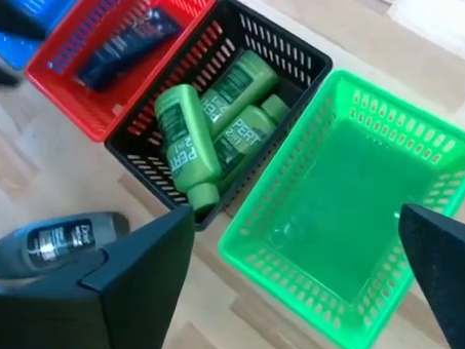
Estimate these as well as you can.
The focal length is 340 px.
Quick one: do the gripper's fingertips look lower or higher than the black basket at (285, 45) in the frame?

Lower

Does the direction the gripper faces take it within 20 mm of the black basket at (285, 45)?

No

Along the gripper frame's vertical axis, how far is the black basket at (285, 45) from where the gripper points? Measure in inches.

2.1 up

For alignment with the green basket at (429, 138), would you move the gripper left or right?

right

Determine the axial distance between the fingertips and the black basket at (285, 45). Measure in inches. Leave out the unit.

7.0

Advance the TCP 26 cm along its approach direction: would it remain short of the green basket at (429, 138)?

No

